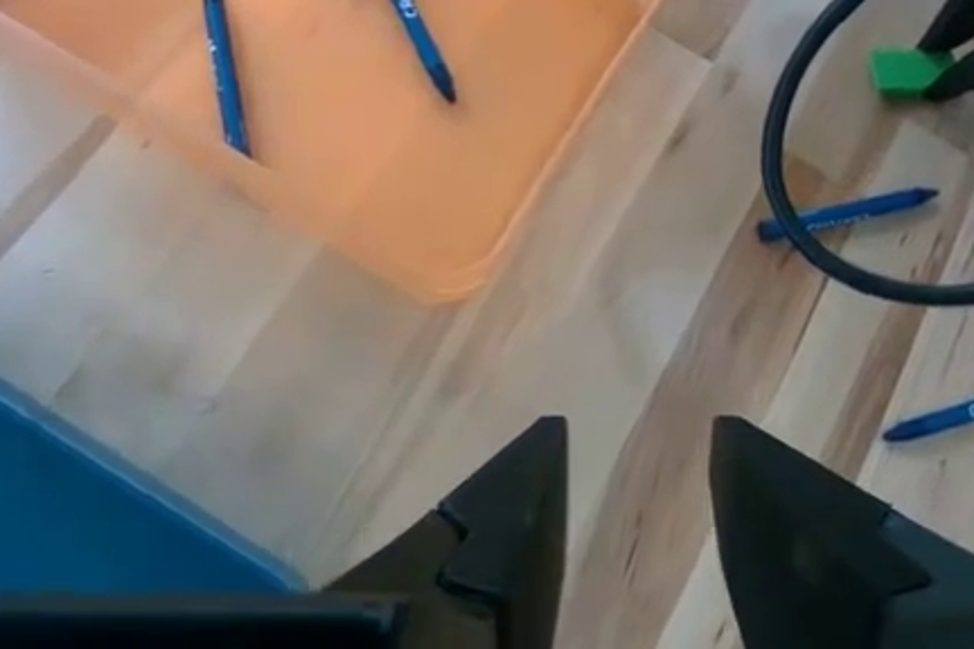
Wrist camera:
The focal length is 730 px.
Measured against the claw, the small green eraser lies right.
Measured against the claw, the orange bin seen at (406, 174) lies left.
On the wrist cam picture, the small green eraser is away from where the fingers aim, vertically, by 0.052 metres up.
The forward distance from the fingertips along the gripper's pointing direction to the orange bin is 0.191 metres.
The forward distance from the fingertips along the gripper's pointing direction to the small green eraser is 0.257 metres.
